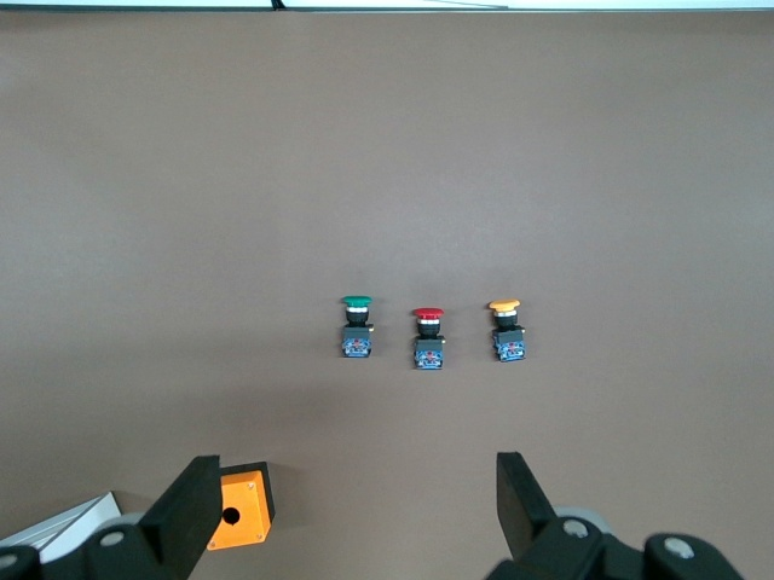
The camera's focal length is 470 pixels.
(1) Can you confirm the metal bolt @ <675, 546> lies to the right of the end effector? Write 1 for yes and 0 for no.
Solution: 1
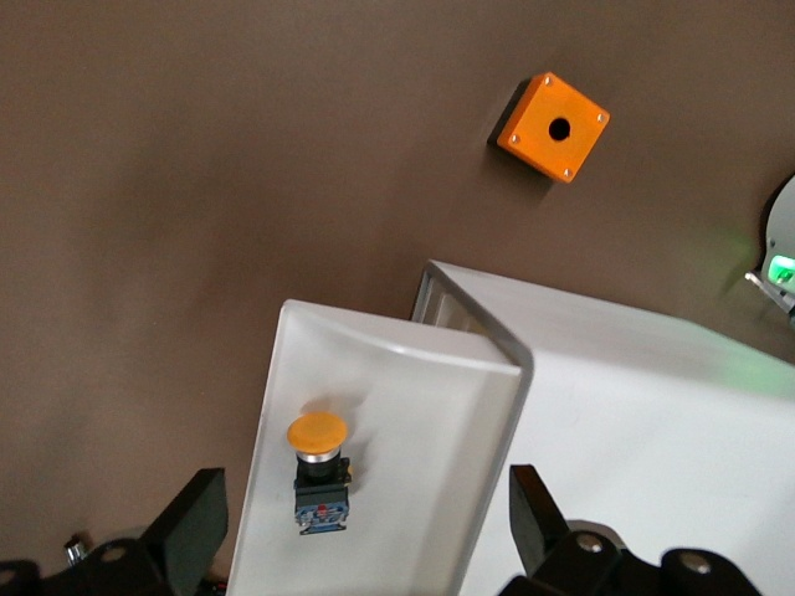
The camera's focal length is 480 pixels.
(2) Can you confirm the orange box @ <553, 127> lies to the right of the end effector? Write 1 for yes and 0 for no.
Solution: 1
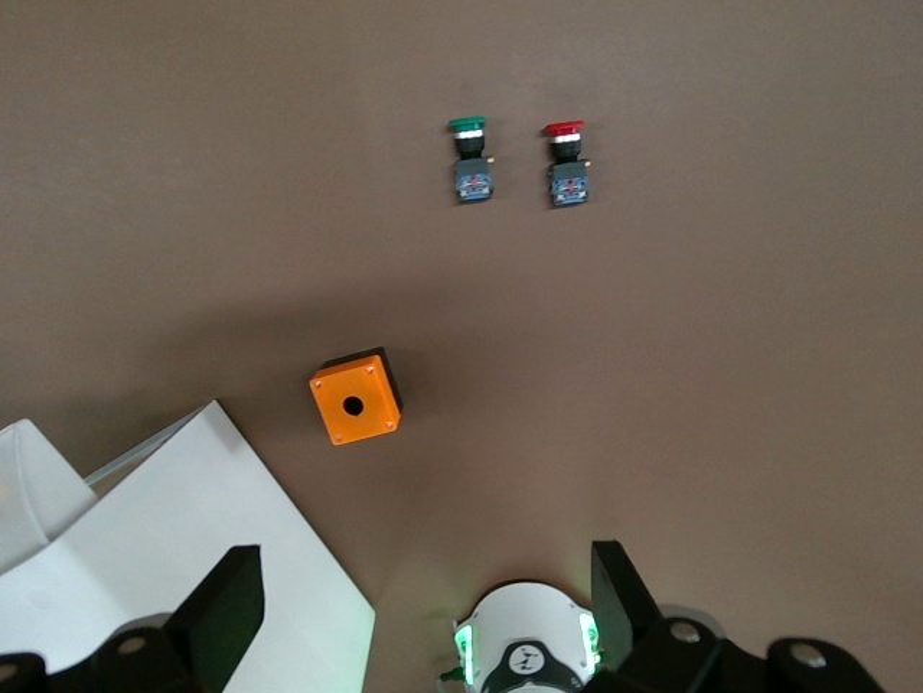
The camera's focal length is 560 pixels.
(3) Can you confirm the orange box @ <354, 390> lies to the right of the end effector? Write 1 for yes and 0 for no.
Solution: 0
